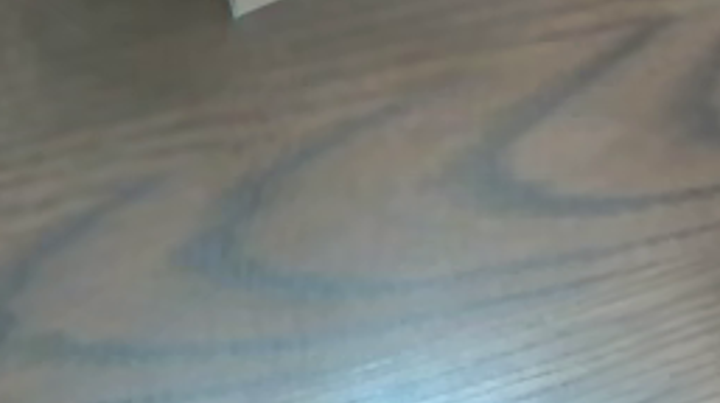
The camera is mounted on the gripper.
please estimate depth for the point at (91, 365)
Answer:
I'd estimate 35.2 cm.
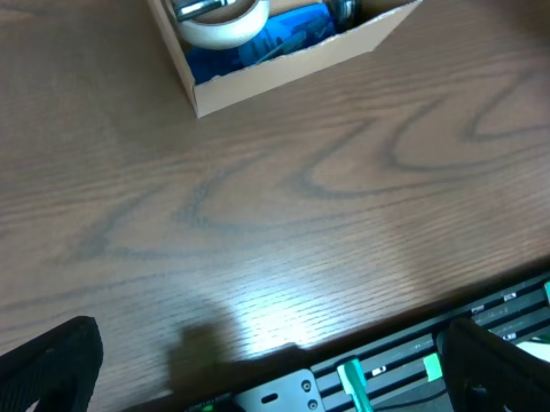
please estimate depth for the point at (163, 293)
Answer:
I'd estimate 34.9 cm.
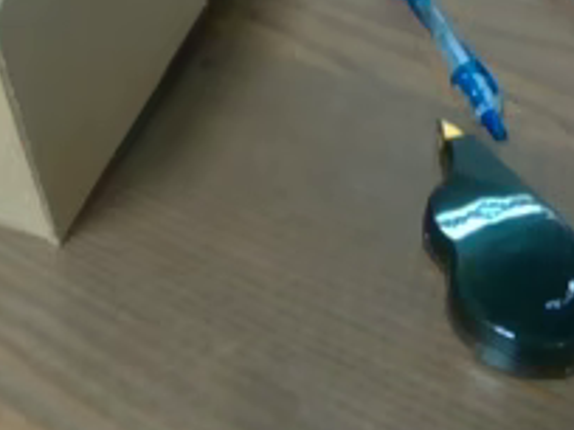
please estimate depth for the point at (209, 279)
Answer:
I'd estimate 28.7 cm.
